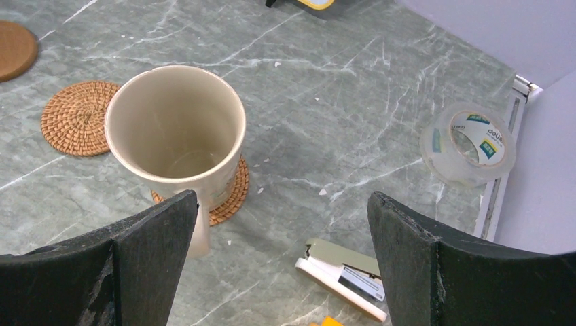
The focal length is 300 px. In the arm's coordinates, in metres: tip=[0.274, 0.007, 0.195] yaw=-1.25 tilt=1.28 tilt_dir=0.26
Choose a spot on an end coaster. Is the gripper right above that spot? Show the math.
End coaster: pixel (75, 110)
Where the gripper would land: (257, 246)
Error right in the image ~ -0.217 m
Error up in the image ~ 0.144 m
Image right, in the arm's axes = (cos(yaw), sin(yaw)) = (cos(-1.25), sin(-1.25)) = (0.315, -0.949)
Image up, in the arm's axes = (-sin(yaw), cos(yaw)) = (0.949, 0.315)
Move = error right * image right + error up * image up = -0.217 * (0.315, -0.949) + 0.144 * (0.949, 0.315) = (0.068, 0.251) m
Goal = tip + move = (0.274, 0.007) + (0.068, 0.251) = (0.342, 0.258) m
Distance to move = sqrt(0.068**2 + 0.251**2) = 0.260 m
Lined up (within 0.02 m)? 0.260 >= 0.02, so no
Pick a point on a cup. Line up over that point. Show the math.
Cup: pixel (174, 119)
Where the gripper would land: (257, 246)
Error right in the image ~ -0.084 m
Error up in the image ~ 0.096 m
Image right, in the arm's axes = (cos(yaw), sin(yaw)) = (cos(-1.25), sin(-1.25)) = (0.315, -0.949)
Image up, in the arm's axes = (-sin(yaw), cos(yaw)) = (0.949, 0.315)
Move = error right * image right + error up * image up = -0.084 * (0.315, -0.949) + 0.096 * (0.949, 0.315) = (0.065, 0.110) m
Goal = tip + move = (0.274, 0.007) + (0.065, 0.110) = (0.339, 0.117) m
Distance to move = sqrt(0.065**2 + 0.110**2) = 0.128 m
Already lined up (within 0.02 m)? 0.128 >= 0.02, so no
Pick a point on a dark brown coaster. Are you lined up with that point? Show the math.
Dark brown coaster: pixel (18, 45)
Where the gripper would land: (257, 246)
Error right in the image ~ -0.298 m
Error up in the image ~ 0.223 m
Image right, in the arm's axes = (cos(yaw), sin(yaw)) = (cos(-1.25), sin(-1.25)) = (0.315, -0.949)
Image up, in the arm's axes = (-sin(yaw), cos(yaw)) = (0.949, 0.315)
Move = error right * image right + error up * image up = -0.298 * (0.315, -0.949) + 0.223 * (0.949, 0.315) = (0.118, 0.353) m
Goal = tip + move = (0.274, 0.007) + (0.118, 0.353) = (0.392, 0.360) m
Distance to move = sqrt(0.118**2 + 0.353**2) = 0.372 m
Lined up (within 0.02 m)? 0.372 >= 0.02, so no
